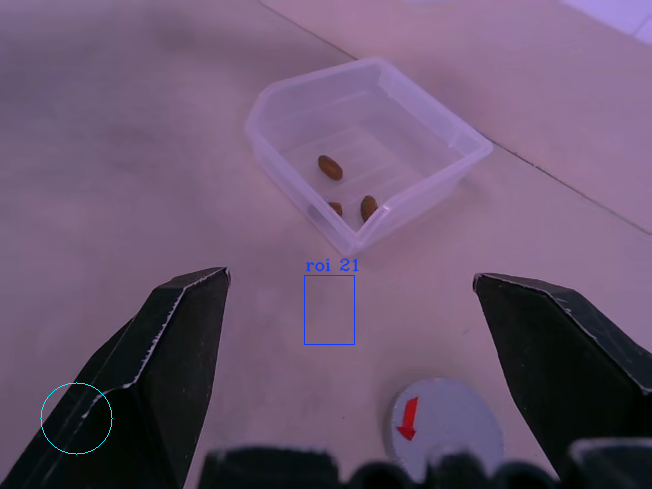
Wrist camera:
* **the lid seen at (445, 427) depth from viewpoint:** 171 mm
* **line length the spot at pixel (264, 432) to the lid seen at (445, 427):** 77 mm
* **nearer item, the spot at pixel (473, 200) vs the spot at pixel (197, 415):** The spot at pixel (197, 415)
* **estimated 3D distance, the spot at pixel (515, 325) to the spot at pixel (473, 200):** 200 mm
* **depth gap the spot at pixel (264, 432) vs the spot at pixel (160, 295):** 84 mm
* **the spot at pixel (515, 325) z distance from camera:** 84 mm
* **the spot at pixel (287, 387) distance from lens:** 172 mm
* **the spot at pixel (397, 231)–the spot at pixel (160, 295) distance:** 180 mm
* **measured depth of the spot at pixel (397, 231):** 238 mm
